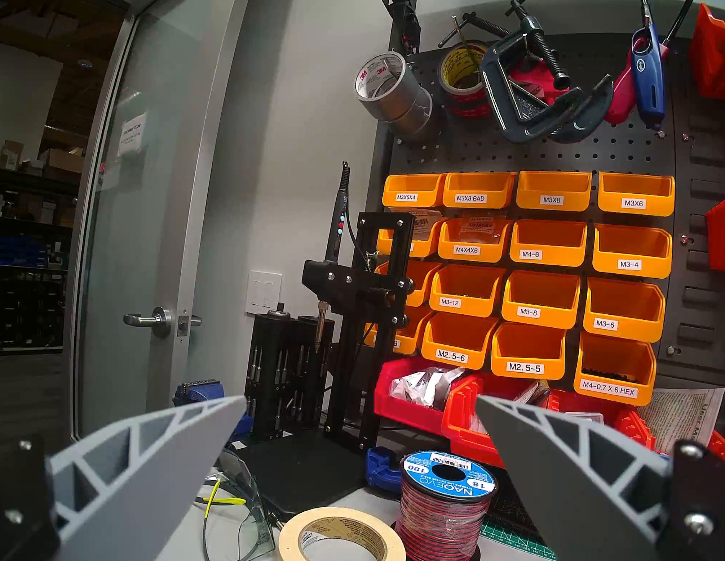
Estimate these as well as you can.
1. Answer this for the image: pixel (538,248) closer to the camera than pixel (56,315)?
yes
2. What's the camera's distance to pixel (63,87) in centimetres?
374.6 centimeters
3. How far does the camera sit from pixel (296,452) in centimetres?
46.3 centimeters
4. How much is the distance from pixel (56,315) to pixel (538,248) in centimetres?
425.1 centimeters
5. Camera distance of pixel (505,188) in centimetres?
47.5 centimeters
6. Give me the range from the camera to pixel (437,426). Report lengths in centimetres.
39.8 centimeters
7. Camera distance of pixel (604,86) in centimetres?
36.6 centimeters
